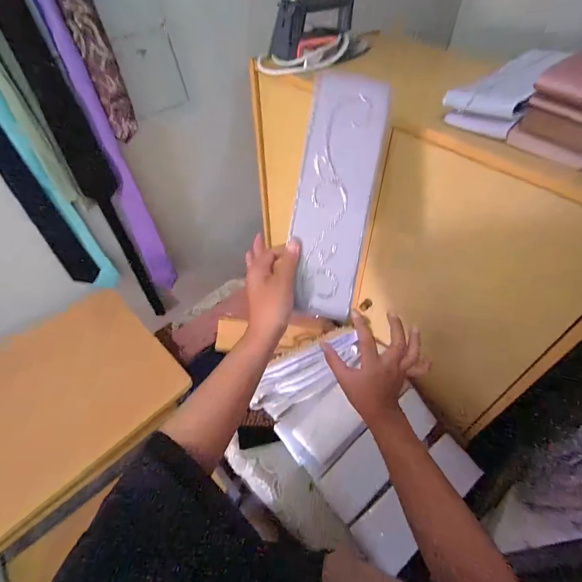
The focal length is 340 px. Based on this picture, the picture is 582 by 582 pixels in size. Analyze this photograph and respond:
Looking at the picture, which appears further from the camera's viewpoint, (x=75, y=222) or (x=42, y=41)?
(x=75, y=222)

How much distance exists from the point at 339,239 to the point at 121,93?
0.692 metres

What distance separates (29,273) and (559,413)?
1185 millimetres

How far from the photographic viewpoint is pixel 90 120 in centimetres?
78.6

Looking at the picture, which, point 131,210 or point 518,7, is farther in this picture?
point 131,210

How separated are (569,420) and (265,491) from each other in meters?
0.561

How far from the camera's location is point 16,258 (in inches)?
32.75

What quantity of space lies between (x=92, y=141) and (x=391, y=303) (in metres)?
0.827

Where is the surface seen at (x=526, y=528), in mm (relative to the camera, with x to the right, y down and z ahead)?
(410, 409, 595)

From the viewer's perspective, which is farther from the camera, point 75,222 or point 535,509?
point 75,222

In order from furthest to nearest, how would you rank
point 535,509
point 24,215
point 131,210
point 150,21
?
1. point 131,210
2. point 24,215
3. point 150,21
4. point 535,509

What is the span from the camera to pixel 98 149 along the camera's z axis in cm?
83.3

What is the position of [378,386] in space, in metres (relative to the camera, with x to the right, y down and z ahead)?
(0.112, 0.118, 0.428)

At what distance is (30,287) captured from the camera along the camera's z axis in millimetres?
895

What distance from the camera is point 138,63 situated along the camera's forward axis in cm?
79.3

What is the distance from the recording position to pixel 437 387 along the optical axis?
2.554 ft

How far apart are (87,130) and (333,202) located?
71.9 cm

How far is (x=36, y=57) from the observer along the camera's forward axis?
2.207 feet

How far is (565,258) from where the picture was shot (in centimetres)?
57.9

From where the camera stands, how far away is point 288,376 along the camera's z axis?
2.542 ft

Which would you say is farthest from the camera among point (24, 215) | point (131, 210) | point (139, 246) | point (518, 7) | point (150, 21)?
point (139, 246)

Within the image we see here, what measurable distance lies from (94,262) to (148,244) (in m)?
0.163

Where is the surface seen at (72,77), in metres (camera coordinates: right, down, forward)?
(-0.468, -0.462, 0.722)
